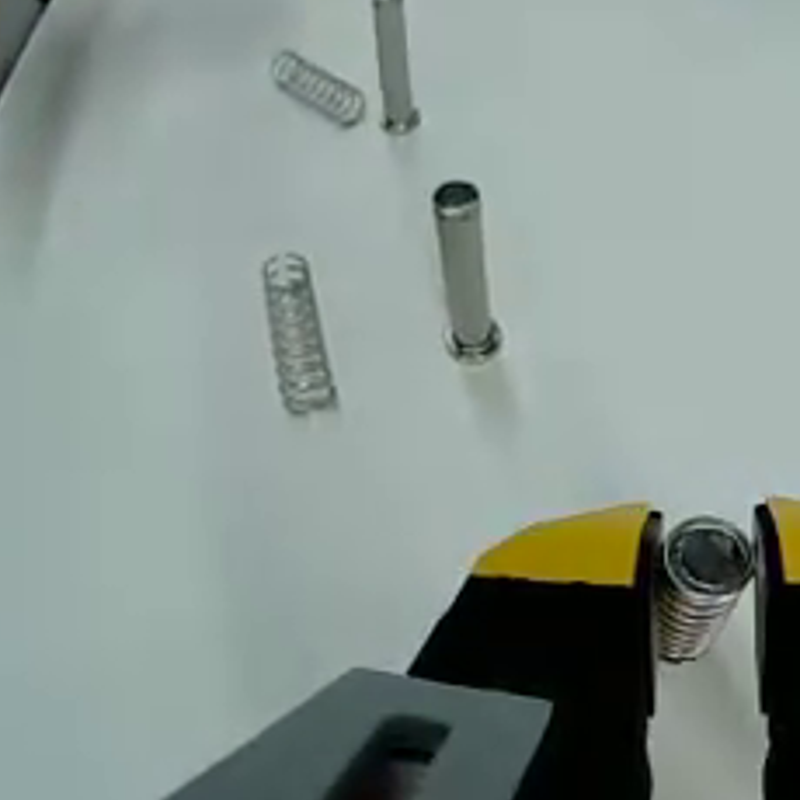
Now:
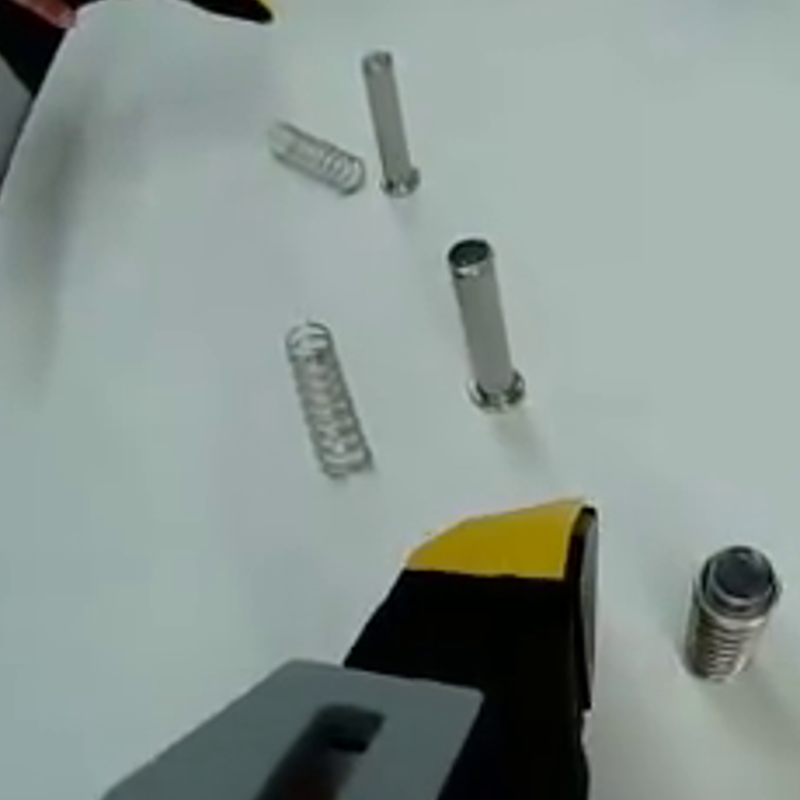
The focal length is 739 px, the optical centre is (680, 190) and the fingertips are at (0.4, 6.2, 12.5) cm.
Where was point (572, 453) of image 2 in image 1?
[545, 413]
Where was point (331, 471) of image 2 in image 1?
[293, 406]
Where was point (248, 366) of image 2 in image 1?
[225, 296]
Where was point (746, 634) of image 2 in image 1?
[711, 618]
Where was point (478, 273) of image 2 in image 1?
[462, 216]
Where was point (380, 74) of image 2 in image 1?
[390, 9]
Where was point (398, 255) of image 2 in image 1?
[390, 194]
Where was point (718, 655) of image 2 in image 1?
[677, 637]
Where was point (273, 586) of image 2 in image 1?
[228, 521]
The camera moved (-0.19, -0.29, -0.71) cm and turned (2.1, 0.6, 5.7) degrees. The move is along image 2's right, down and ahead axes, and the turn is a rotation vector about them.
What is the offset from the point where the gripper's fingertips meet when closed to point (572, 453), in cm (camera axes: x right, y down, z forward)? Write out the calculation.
Match in image 1: (545, 413)
Lens distortion: too large to triangulate
Depth by eye: about 19.8 cm
Right of the camera: about -3.1 cm
Down from the camera: about 7.4 cm
From the fingertips = (right, down, depth) - fingertips = (-3.1, 7.4, 19.8) - (0.4, 6.2, 12.5) = (-3.5, 1.2, 7.3) cm
Between the fingers? no
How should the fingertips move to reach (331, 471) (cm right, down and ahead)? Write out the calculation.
Match in image 1: (293, 406)
Lens distortion: too large to triangulate
Depth by eye: about 18.4 cm
Right of the camera: about -10.0 cm
Down from the camera: about 8.1 cm
From the fingertips = (right, down, depth) - fingertips = (-10.0, 8.1, 18.4) - (0.4, 6.2, 12.5) = (-10.4, 1.9, 5.9) cm
Between the fingers? no
